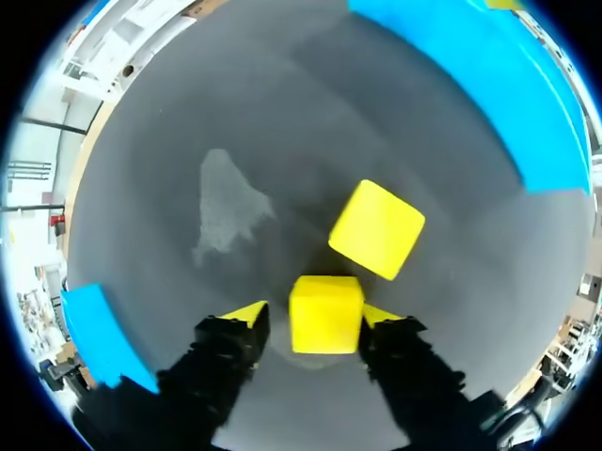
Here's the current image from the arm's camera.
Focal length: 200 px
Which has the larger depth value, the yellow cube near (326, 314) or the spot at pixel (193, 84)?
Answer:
the spot at pixel (193, 84)
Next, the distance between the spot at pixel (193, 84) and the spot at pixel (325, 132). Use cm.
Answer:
~12.6 centimetres
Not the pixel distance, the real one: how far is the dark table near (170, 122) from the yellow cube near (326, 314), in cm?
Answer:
~17.5 centimetres
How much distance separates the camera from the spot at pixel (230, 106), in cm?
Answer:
~10.8 centimetres
